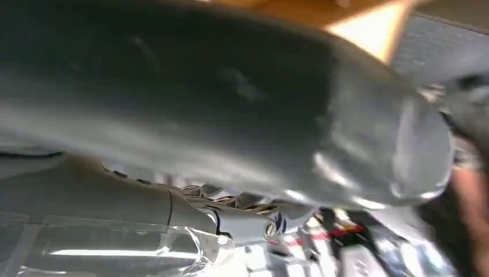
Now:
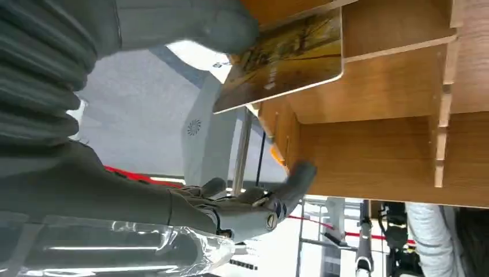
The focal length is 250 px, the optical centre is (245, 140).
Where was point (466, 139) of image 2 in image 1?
out of view
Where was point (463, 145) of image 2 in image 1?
out of view
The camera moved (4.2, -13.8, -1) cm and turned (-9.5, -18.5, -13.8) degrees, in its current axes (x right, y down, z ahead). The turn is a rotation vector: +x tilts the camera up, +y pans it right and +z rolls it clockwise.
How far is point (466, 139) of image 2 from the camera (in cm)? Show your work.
Match in image 1: out of view, so can't triangulate
Estimated depth: about 16.2 cm
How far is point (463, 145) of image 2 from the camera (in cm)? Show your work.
Match in image 1: out of view, so can't triangulate
Estimated depth: about 16.1 cm
